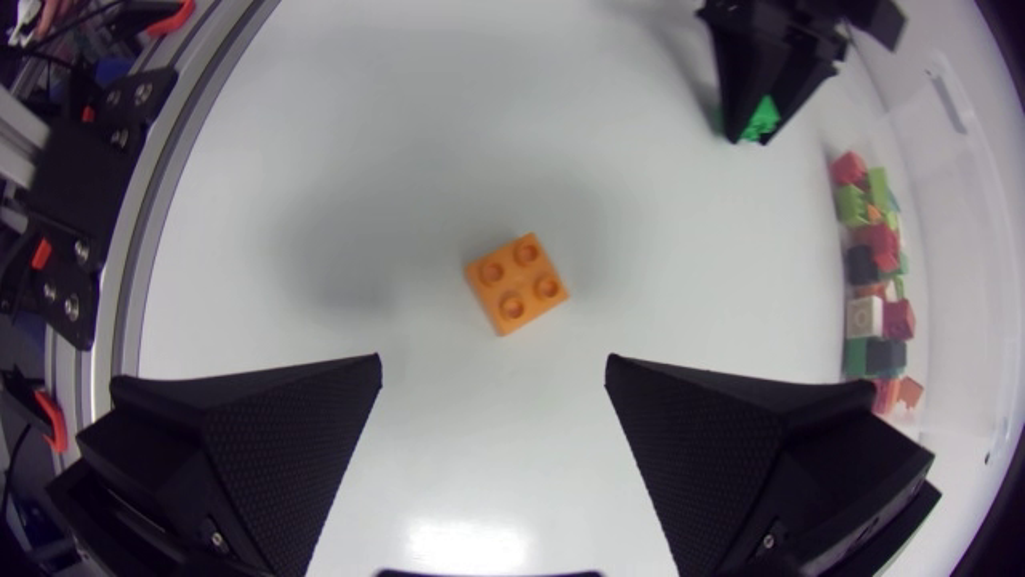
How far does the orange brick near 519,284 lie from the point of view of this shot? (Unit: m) 0.145 m.
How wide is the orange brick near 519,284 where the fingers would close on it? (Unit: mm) 33 mm.
